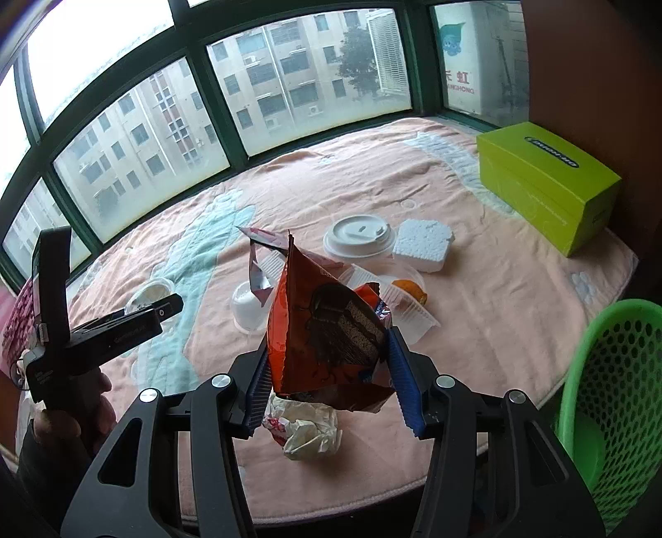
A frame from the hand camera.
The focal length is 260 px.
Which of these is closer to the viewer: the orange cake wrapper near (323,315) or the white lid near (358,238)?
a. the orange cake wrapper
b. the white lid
a

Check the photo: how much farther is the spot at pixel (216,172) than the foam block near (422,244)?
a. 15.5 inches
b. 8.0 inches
a

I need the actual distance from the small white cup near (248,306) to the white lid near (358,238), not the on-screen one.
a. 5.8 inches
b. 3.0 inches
a

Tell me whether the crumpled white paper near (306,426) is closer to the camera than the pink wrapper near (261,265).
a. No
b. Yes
b

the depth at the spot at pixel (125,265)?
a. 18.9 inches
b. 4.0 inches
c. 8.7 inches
a

